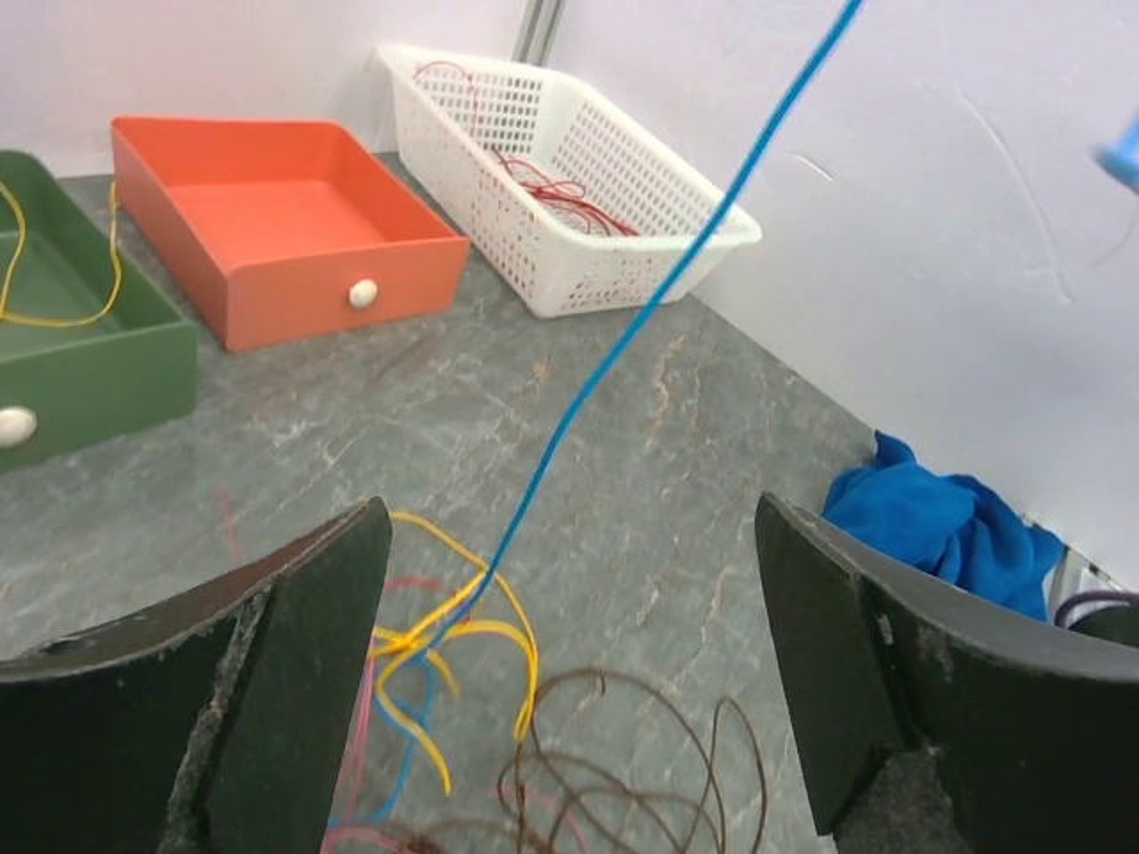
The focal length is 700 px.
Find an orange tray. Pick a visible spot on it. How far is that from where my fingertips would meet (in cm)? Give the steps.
Where the fingertips would meet: at (571, 516), depth ~ 14.9 cm
Orange tray: at (278, 223), depth ~ 56.9 cm
Ahead = object depth - fingertip depth = 56.9 - 14.9 = 42.0 cm
Right of the fingertips ~ -24.6 cm
Down from the fingertips ~ -18.8 cm
Total distance = sqrt(ahead**2 + right**2 + down**2) = sqrt(42.0**2 + (-24.6)**2 + (-18.8)**2) = 52.2 cm
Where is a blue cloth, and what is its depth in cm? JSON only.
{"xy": [947, 525], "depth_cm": 54.1}
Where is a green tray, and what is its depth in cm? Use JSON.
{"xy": [100, 381], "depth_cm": 34.7}
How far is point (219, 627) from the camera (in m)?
0.08
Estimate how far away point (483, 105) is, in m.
0.76
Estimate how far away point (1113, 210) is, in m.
0.56
